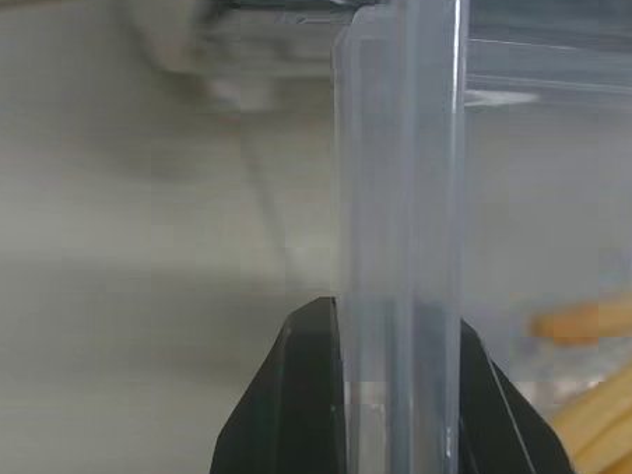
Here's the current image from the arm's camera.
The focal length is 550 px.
For point [478, 403] versus point [262, 263], the deeper object is point [262, 263].
The distance from the camera to point [340, 417] is 0.063 metres.
From where the picture was taken, point [322, 422] is about 0.063 metres away.
The camera's distance to point [223, 470] comes out to 0.061 metres.
In this image, the depth of point [481, 378] is roughly 0.070 metres.
Taking depth into account, point [481, 378] and point [478, 403] are 0.005 metres apart.
